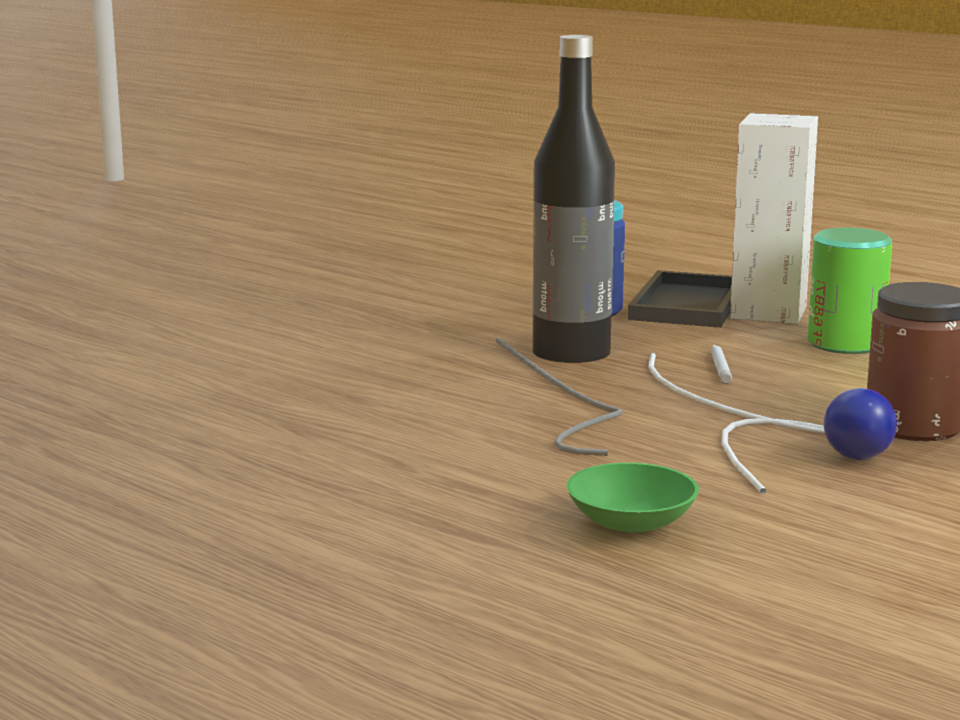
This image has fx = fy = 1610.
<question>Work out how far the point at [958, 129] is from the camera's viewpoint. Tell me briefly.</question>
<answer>Roughly 2.8 m.</answer>
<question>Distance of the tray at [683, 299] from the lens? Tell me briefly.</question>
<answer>About 1.7 m from the camera.</answer>
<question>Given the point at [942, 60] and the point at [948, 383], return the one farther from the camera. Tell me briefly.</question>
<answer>My answer is the point at [942, 60].</answer>
